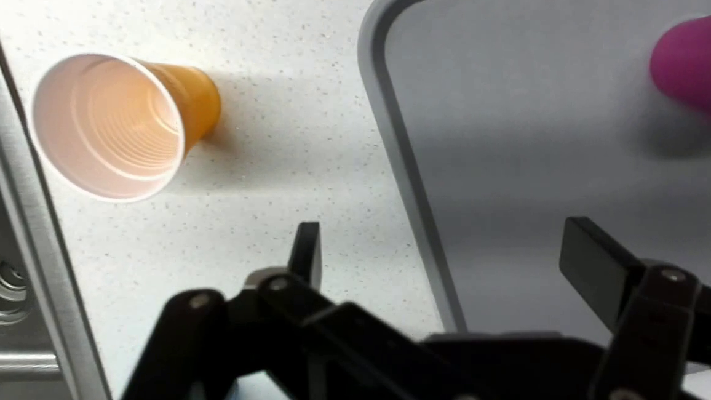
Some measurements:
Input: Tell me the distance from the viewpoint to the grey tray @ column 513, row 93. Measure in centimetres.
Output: 35.7
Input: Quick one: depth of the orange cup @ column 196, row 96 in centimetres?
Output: 32.0
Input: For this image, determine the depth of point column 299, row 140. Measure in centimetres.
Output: 38.2
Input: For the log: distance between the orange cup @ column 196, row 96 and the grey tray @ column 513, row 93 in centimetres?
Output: 24.4
